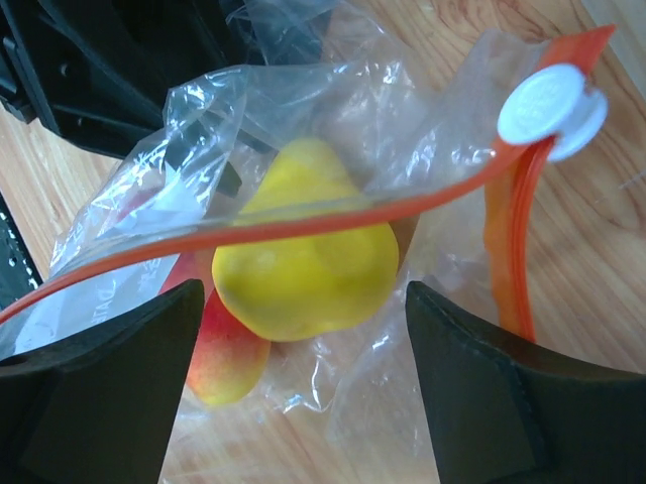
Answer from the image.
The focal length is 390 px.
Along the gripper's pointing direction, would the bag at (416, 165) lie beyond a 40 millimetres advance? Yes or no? yes
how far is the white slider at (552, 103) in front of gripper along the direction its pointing Estimated 1.0 centimetres.
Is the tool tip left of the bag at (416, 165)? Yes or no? yes
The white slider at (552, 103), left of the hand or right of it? Right, judging by the image.
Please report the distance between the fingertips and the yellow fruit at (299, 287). About 0.3 centimetres straight-line.
